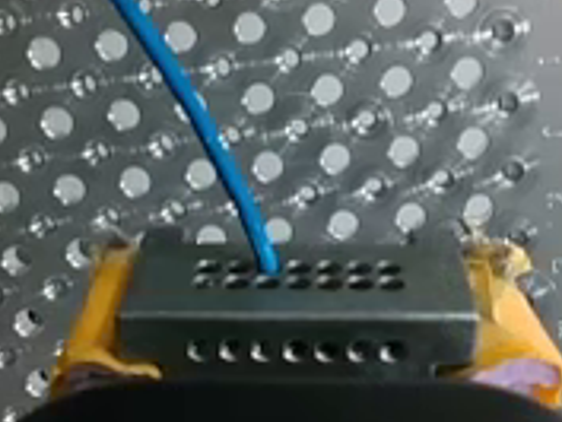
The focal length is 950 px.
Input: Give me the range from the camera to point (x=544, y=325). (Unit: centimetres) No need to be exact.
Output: 31 cm
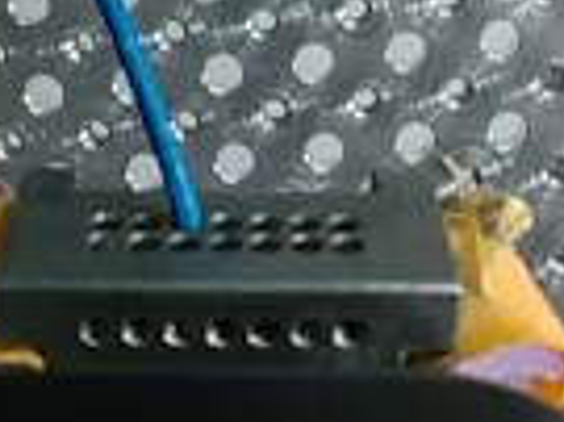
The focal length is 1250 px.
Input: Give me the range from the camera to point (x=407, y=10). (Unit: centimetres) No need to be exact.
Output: 30 cm
